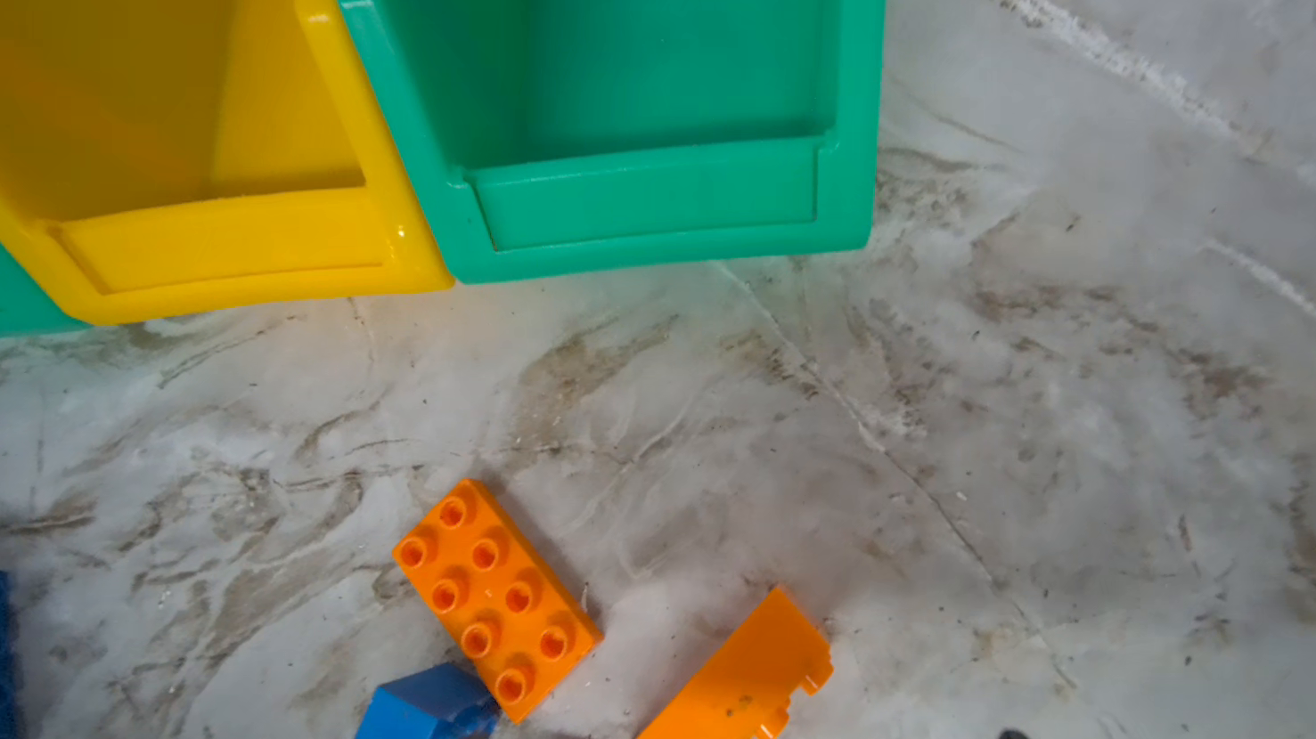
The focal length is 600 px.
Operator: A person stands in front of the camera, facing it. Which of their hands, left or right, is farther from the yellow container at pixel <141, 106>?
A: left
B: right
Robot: A
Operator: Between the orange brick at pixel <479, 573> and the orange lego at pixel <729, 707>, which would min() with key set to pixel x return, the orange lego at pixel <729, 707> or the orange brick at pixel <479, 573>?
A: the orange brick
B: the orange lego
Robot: A
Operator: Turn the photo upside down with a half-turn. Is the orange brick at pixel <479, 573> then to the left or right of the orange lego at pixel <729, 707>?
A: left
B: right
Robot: B
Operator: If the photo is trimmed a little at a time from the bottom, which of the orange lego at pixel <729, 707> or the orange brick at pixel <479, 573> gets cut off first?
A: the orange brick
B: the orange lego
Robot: B
